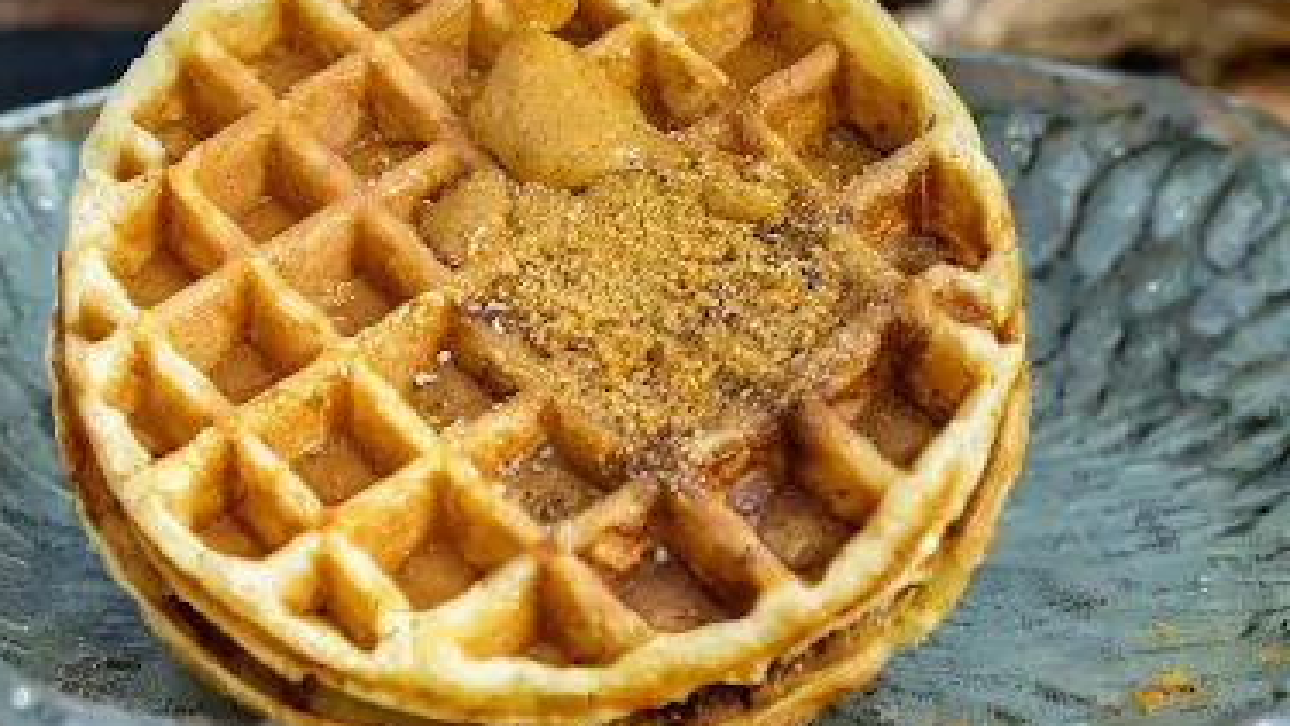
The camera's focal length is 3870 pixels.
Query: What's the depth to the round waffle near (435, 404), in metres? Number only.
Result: 0.414
